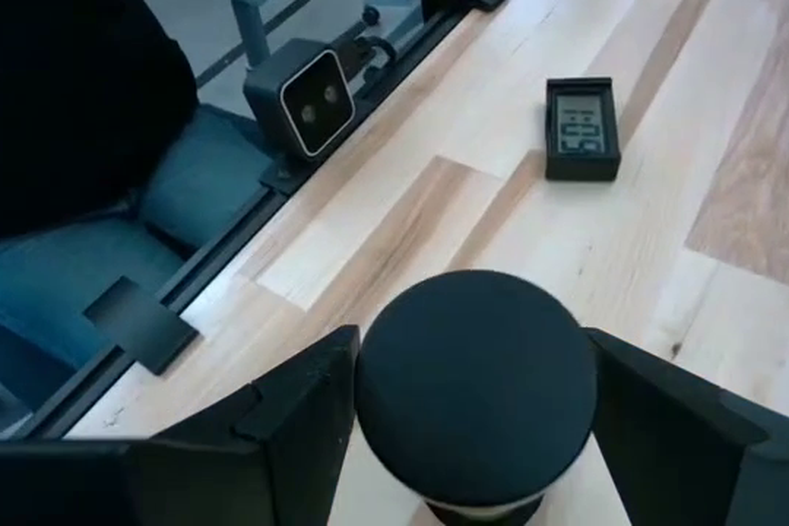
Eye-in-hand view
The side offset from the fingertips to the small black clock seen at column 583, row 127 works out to 71 mm to the right.
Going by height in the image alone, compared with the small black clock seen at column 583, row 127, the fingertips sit lower.
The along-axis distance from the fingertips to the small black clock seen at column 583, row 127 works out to 156 mm.
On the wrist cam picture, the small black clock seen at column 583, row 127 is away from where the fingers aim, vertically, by 36 mm up.
